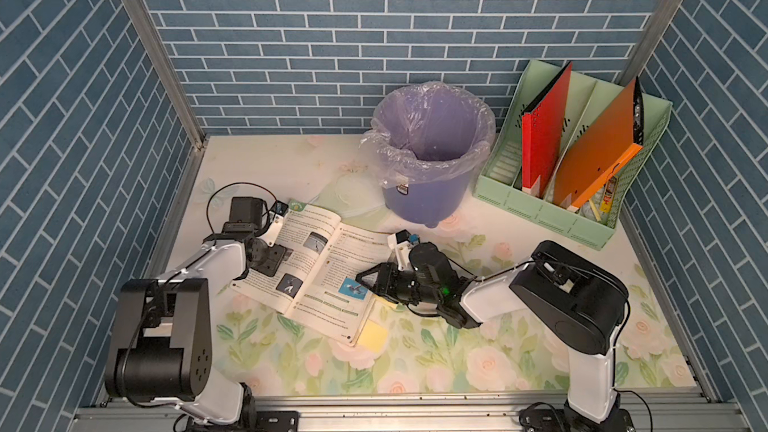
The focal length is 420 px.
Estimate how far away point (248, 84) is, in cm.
112.4
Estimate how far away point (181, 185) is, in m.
1.178
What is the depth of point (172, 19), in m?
0.979
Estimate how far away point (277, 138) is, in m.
1.244
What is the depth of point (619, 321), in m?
0.544
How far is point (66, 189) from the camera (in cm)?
74.5
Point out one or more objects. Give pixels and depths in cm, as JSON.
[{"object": "lower yellow sticky note", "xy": [373, 337], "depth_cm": 86.5}, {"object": "purple trash bin", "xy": [429, 138], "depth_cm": 104.5}, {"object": "orange folder", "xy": [615, 135], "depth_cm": 80.1}, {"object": "red folder", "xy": [543, 121], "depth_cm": 88.4}, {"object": "clear plastic bin liner", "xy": [423, 131], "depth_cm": 102.5}, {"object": "green file organizer rack", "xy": [583, 100], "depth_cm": 102.8}]
